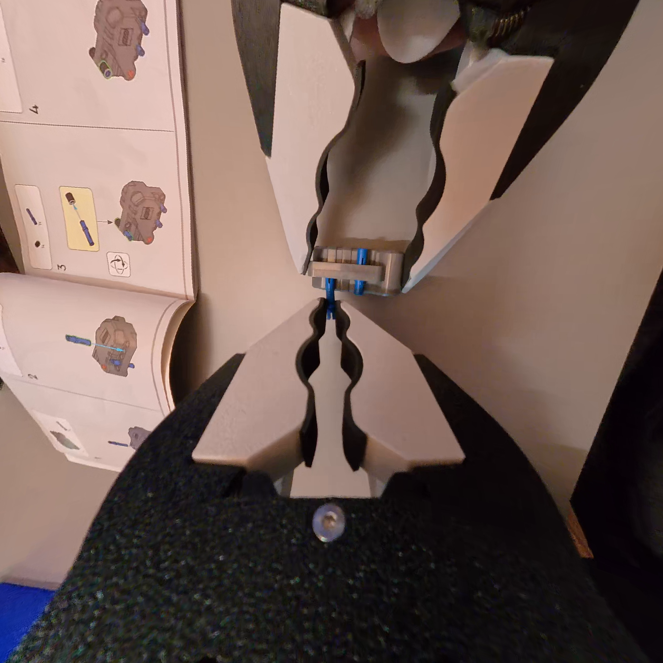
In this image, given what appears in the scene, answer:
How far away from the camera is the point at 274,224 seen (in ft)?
0.583

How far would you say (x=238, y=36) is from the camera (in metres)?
0.080

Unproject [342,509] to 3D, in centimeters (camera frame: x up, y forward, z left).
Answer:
(-3.3, 5.2, -0.2)

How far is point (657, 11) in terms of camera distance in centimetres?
13.0

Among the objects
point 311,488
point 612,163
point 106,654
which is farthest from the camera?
point 311,488

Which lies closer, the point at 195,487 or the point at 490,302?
the point at 195,487

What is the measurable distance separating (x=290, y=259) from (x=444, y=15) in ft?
0.411

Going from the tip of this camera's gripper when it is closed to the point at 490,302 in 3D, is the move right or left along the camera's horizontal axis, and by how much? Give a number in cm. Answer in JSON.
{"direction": "right", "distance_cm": 10.1}

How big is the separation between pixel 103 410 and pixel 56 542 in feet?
0.760

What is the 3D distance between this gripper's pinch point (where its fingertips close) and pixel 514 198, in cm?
12.2

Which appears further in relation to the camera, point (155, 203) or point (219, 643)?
point (155, 203)

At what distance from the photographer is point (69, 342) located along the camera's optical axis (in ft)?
0.572

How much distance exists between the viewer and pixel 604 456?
205mm

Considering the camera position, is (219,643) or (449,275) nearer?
(219,643)

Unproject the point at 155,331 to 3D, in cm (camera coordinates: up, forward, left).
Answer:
(0.0, 17.0, 10.8)

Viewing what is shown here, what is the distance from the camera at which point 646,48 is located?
0.441 ft

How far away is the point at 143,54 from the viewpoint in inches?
6.14

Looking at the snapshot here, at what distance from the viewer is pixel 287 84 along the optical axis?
0.287 ft

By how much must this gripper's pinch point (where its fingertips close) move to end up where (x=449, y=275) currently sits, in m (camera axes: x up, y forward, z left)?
(0.021, 0.023, -0.074)

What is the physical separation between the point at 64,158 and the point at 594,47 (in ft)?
0.865

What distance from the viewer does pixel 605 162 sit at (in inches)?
5.90

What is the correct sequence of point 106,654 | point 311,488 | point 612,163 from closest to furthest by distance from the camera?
point 106,654, point 612,163, point 311,488

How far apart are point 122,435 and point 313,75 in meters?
0.264

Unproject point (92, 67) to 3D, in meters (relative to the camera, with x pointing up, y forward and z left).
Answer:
(0.153, 0.161, 0.139)

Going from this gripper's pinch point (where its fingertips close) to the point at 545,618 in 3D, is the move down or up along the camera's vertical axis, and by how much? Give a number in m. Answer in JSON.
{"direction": "down", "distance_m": 0.056}

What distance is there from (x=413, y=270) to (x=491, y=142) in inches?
2.23

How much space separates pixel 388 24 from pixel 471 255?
117 millimetres
